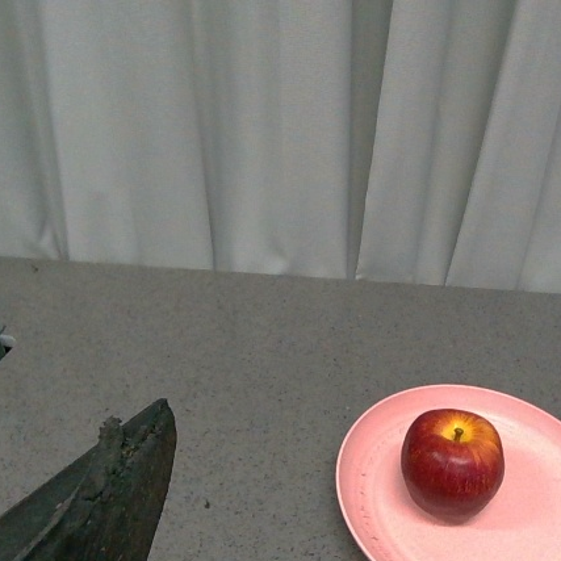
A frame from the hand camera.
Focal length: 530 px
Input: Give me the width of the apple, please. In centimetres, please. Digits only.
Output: 7.5
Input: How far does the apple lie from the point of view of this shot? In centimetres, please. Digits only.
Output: 37.4
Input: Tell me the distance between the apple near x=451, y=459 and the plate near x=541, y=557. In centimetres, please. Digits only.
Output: 10.5
